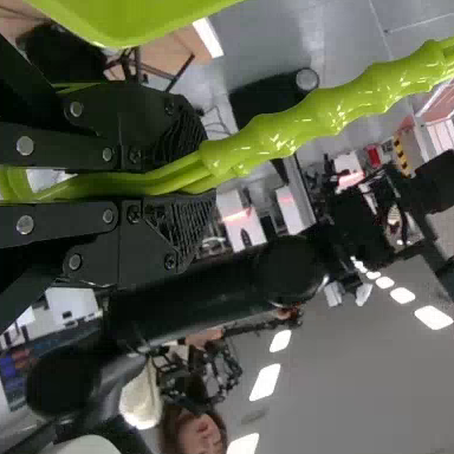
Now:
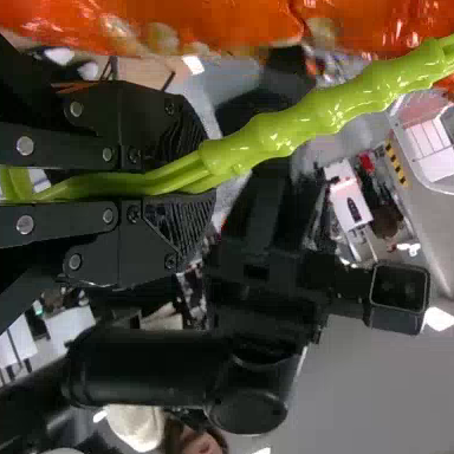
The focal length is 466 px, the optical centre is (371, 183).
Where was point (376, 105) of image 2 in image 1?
moved
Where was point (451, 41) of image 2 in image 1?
moved
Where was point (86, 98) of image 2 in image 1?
on the gripper
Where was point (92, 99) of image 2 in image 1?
on the gripper
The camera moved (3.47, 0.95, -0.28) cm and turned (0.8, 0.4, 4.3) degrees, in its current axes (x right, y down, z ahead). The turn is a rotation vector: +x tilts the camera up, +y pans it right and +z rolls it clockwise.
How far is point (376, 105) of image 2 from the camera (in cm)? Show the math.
Same point in image 1: it moved, so can't triangulate
Depth ≈ 15.1 cm
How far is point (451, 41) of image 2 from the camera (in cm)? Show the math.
Same point in image 1: it moved, so can't triangulate
Depth ≈ 15.0 cm
